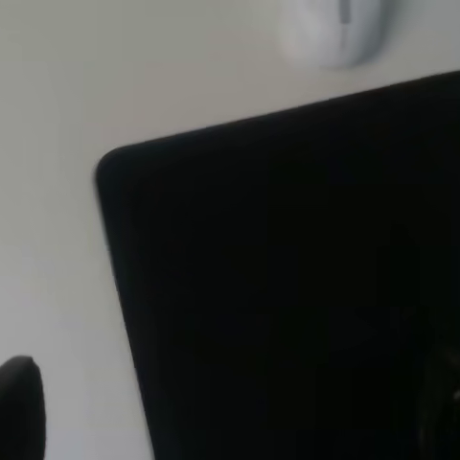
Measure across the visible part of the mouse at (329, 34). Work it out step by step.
Real size ≈ 6.0 cm
Opposite edges: (284, 34), (384, 34)
Size in the image = 384 − 284 = 100 px
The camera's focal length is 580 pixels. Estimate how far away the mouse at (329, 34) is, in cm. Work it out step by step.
Depth = focal length × real size ÷ size in the image = 580 × 6.0 ÷ 100 = 34.8 cm
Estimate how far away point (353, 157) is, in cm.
33.7
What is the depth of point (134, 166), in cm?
32.2
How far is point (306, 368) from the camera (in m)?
0.324
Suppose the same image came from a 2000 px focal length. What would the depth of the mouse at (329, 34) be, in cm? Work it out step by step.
Depth = focal length × real size ÷ size in the image = 2000 × 6.0 ÷ 100 = 120.0 cm
